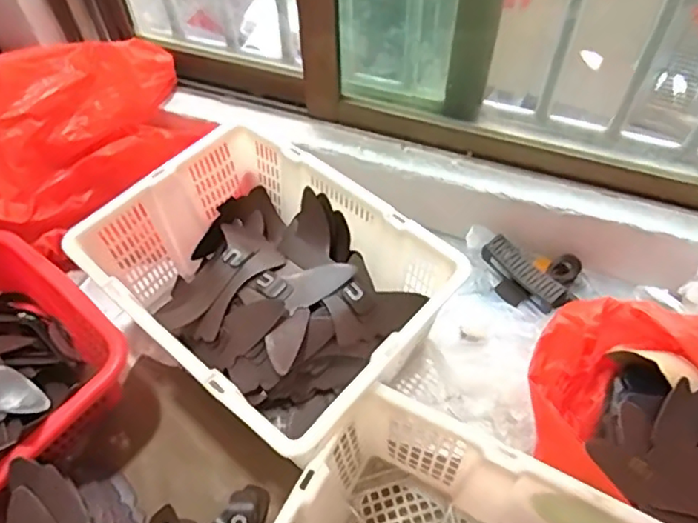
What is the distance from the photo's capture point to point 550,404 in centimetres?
60.7

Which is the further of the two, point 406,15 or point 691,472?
point 406,15

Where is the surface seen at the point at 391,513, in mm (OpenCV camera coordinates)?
(48, 285, 647)

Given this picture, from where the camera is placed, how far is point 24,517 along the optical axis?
1.854 ft

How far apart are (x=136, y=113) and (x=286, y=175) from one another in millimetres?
278

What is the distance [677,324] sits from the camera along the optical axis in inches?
25.15

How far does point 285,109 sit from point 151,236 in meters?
0.285

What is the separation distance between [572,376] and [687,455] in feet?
0.447

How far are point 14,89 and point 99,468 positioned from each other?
20.31 inches

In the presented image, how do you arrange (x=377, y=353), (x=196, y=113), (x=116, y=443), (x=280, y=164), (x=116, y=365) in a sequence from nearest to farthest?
(x=377, y=353) → (x=116, y=365) → (x=116, y=443) → (x=280, y=164) → (x=196, y=113)

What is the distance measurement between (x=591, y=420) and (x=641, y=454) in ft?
0.190

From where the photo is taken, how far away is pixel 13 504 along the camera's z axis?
0.566 m

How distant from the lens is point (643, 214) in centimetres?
75.3

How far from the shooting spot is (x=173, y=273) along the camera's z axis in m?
0.822

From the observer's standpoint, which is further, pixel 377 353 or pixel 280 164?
pixel 280 164

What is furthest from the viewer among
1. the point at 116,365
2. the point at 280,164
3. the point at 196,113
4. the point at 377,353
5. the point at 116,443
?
the point at 196,113

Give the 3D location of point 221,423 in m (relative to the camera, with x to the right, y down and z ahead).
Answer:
(-0.161, 0.204, 0.722)

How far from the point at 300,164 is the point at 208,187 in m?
0.142

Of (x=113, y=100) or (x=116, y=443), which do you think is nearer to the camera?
(x=116, y=443)

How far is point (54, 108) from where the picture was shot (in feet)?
2.666

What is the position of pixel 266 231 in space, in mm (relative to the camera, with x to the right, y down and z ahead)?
(-119, -44, 830)

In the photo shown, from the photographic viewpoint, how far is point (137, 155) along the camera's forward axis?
33.03 inches

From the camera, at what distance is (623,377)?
0.654 m
